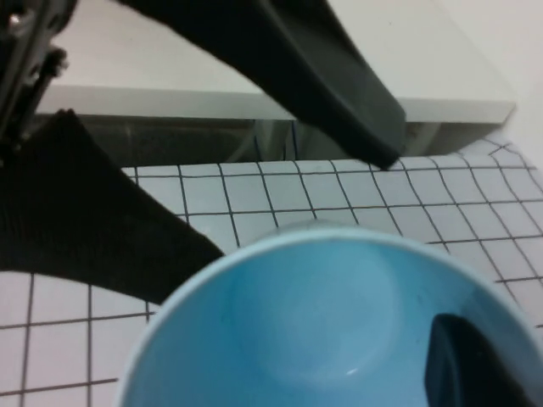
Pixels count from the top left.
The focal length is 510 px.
Distance of the point at x=165, y=184 from the lens in cm? No need to be exact. Leave out the unit.
=> 49
Between the point at x=278, y=194 and the point at x=405, y=91, how far is it in cm? No need to be exact. Leave out the unit.
=> 21
Checking: how far is the point at x=25, y=391 from my camera right now in cm? No need to be exact. Leave out the unit.
=> 34
please estimate depth for the point at x=429, y=357
Measure in cm. No need to be exact. Leave out the unit.
=> 12
Please tell me the depth of the point at x=278, y=194 as seen from the camera. Measure in cm. No need to be exact. Leave out the unit.
=> 51
How distant is the point at x=25, y=391 from the point at x=165, y=184 in cm? No need to be exact. Leave out the unit.
=> 22
how much behind the point at x=253, y=217 is the point at x=405, y=91
Measure in cm. No need to be exact. Leave out the unit.
=> 11
Estimate how far the point at x=429, y=357 lies from the point at x=64, y=393 in the physical scene. Measure in cm. No need to be exact. Leave out the unit.
=> 29
